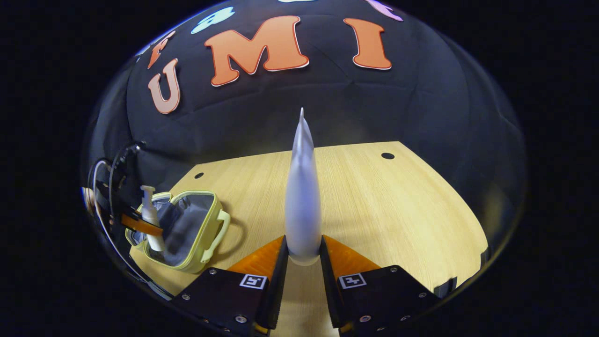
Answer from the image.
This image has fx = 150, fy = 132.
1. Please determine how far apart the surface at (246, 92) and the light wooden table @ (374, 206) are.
About 55.7 centimeters.
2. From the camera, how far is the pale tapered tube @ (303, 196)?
About 10.8 centimeters.
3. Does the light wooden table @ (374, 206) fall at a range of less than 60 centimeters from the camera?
Yes.
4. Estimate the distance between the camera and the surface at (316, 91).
About 43.7 centimeters.
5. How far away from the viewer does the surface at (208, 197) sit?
About 38.0 centimeters.
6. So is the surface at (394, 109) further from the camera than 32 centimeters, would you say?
Yes.
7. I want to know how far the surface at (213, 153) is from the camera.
About 62.6 centimeters.
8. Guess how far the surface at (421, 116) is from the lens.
About 46.1 centimeters.
